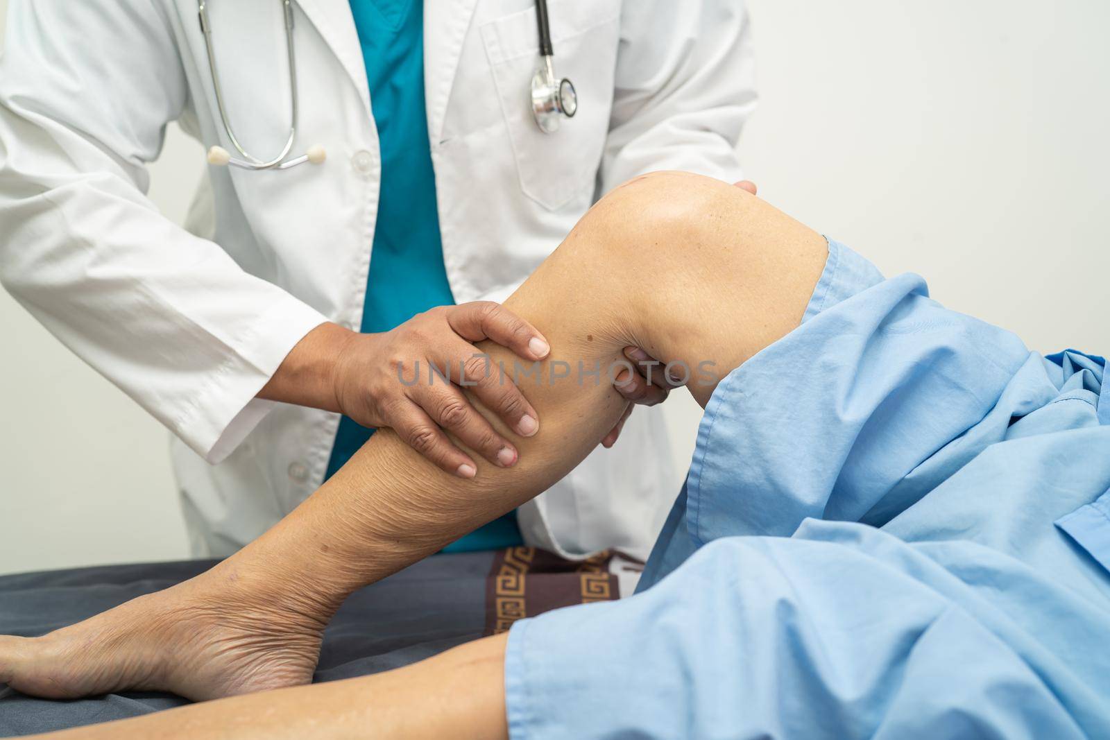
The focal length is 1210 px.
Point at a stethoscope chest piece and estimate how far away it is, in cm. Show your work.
Location: (552, 98)
Opposite edges: (547, 57), (556, 130)
Span in pixels = sqrt((556 - 547)**2 + (130 - 57)**2) = 74 px
True span ~ 6.0 cm
Distance from the camera = focal length * true span / span in pixels = 1210 * 6.0 / 74 = 98.1 cm
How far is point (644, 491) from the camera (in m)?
1.138
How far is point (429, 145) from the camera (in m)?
1.012
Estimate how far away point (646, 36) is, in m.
1.072
